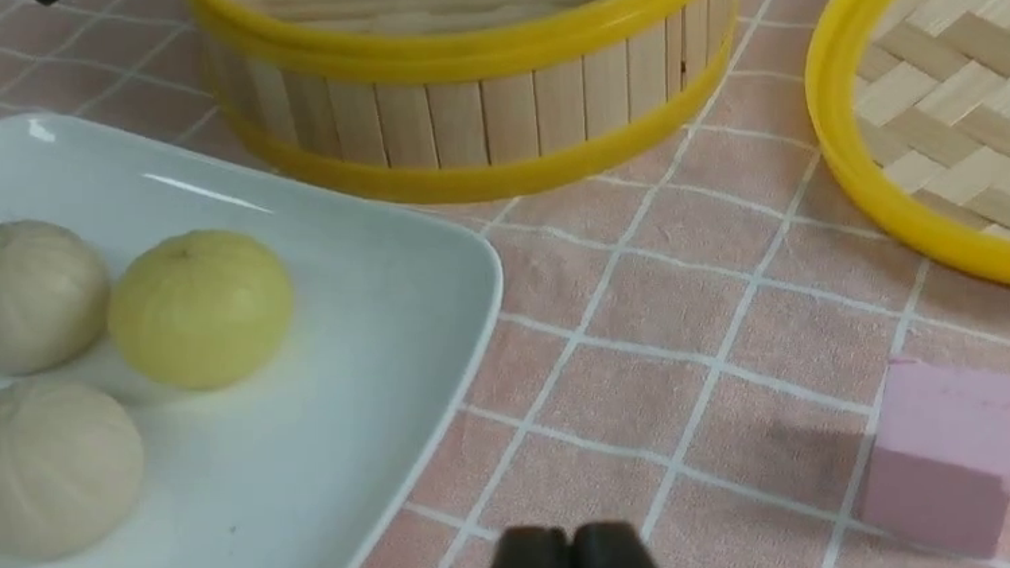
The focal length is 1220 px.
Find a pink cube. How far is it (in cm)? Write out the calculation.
Pixel: (941, 469)
Opposite edges: (926, 545), (963, 369)
Size in pixels = sqrt((963 - 926)**2 + (545 - 369)**2) = 180 px
Real size ~ 4.8 cm
Depth = focal length * real size / size in pixels = 1220 * 4.8 / 180 = 32.5 cm
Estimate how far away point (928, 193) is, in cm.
42.4
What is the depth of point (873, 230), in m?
0.421
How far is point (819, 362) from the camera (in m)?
0.378
